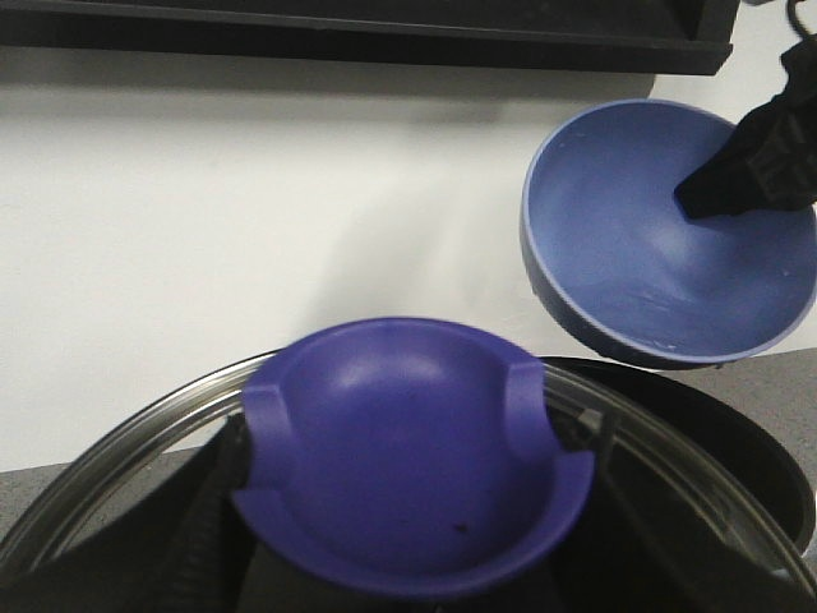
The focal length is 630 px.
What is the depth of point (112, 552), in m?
0.068
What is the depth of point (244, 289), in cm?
48.6
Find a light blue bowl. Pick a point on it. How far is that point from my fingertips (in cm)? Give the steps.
Where the fingertips would meet: pixel (407, 460), depth ≈ 11.6 cm
Light blue bowl: pixel (638, 230), depth ≈ 35.0 cm
Ahead = object depth − fingertip depth = 35.0 − 11.6 = 23.4 cm
Right of the fingertips ≈ 12.8 cm
Down from the fingertips ≈ -6.1 cm
Total distance = √(ahead² + right² + down²) = √(23.4² + 12.8² + (-6.1)²) = 27.4 cm
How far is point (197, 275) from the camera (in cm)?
47.0
